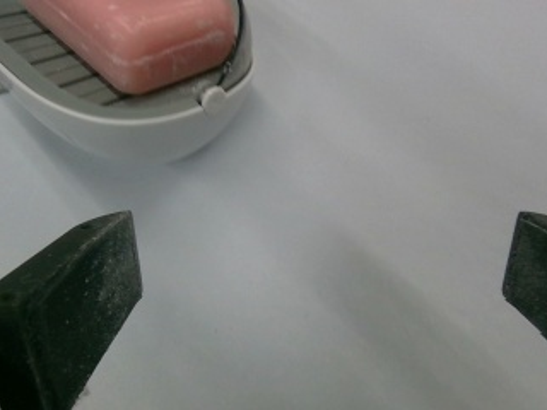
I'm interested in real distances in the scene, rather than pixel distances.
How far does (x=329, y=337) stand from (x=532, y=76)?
14.9cm

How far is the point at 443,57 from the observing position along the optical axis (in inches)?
6.80

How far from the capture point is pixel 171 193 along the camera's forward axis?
17.0cm

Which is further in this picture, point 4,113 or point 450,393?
point 4,113

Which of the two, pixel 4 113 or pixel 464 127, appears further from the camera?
pixel 4 113

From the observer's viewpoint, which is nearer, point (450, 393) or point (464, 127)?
point (450, 393)

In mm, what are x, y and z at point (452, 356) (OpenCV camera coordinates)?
(66, 56, 134)

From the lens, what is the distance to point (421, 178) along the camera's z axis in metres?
0.16

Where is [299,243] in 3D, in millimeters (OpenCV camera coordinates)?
(11, 16, 154)

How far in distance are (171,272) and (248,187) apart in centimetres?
4.9

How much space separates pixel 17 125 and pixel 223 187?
115 millimetres

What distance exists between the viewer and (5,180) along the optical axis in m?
0.18

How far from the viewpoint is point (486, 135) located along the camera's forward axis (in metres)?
0.16

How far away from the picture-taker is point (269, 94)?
17.9cm

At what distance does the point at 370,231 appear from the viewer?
0.15 meters

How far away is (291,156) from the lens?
16.7cm

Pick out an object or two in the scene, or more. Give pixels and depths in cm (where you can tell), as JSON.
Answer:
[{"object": "soap", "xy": [135, 33], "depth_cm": 12.9}, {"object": "dish", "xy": [142, 128]}]

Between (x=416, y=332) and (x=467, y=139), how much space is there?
8.6cm
